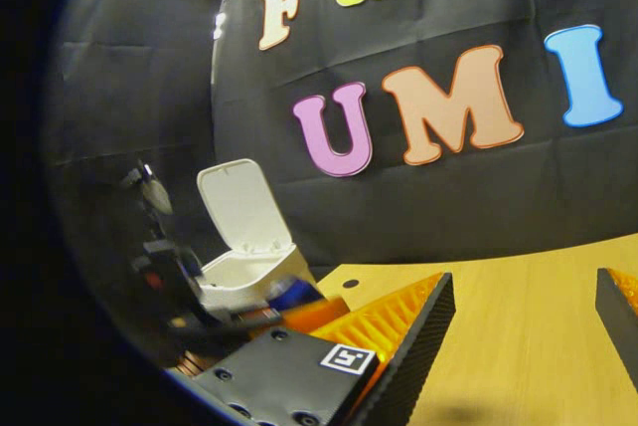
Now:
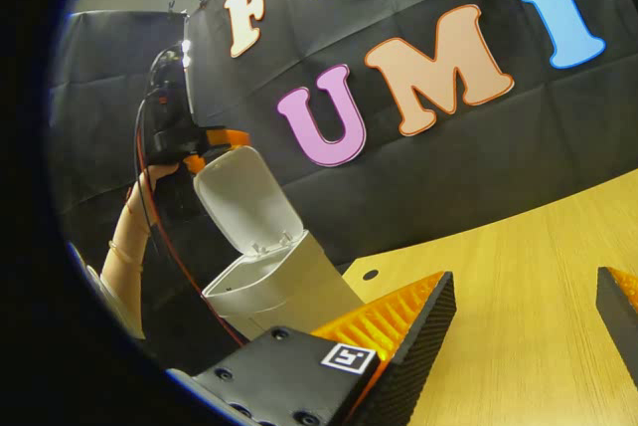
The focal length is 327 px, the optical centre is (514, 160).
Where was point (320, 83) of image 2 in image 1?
[336, 96]
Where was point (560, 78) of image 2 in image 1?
[571, 135]
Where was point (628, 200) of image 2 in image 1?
[608, 267]
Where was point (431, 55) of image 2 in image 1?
[447, 90]
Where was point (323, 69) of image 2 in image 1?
[341, 82]
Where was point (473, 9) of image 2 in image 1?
[496, 50]
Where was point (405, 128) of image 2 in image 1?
[410, 157]
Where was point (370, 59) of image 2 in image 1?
[387, 83]
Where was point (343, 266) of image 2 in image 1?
[323, 273]
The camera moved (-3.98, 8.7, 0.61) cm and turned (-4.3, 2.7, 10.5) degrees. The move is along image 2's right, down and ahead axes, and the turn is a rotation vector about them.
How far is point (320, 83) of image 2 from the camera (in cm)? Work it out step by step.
In image 1: (336, 96)
Lens distortion: too large to triangulate
Depth ≈ 86.9 cm
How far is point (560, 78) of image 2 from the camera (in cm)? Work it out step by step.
In image 1: (571, 135)
Lens distortion: too large to triangulate
Depth ≈ 85.7 cm
